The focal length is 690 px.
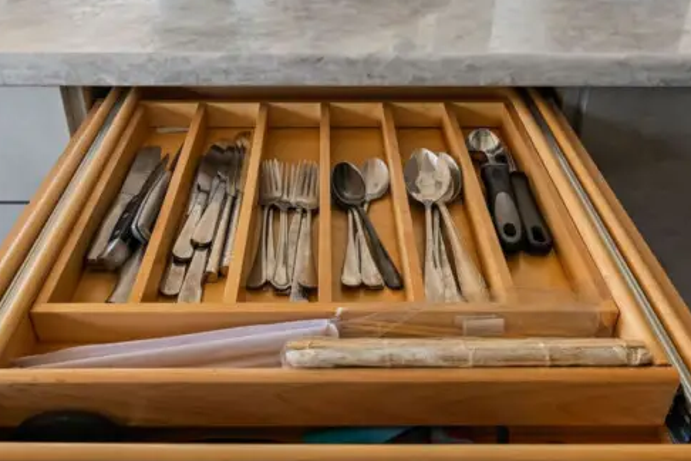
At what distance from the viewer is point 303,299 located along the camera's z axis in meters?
0.64

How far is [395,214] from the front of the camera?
2.36 feet

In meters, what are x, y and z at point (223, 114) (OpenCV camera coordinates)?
(-0.16, -0.15, 0.89)

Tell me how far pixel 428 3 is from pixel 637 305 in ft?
1.77

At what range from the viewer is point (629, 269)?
1.97ft

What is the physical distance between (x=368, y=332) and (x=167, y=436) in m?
0.17

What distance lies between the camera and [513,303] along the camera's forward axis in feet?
1.93

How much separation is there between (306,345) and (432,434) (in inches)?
4.8

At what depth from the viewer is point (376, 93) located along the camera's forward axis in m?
0.91

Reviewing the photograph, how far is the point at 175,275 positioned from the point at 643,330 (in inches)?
16.1

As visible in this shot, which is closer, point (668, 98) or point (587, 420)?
point (587, 420)

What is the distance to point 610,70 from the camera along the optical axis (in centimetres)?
78

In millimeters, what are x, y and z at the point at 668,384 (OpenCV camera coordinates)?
(221, 105, 491)

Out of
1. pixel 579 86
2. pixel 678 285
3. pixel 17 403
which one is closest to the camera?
pixel 17 403

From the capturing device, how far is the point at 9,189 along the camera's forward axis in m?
0.88

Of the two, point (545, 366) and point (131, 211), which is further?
point (131, 211)

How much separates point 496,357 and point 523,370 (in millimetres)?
20

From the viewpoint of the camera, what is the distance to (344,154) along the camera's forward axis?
868 millimetres

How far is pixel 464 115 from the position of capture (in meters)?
0.90

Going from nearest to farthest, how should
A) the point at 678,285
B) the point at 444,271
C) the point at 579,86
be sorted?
the point at 444,271 < the point at 579,86 < the point at 678,285

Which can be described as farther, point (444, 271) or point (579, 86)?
point (579, 86)

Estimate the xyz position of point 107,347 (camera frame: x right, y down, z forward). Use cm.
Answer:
(-19, 9, 54)

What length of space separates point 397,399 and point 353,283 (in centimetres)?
17
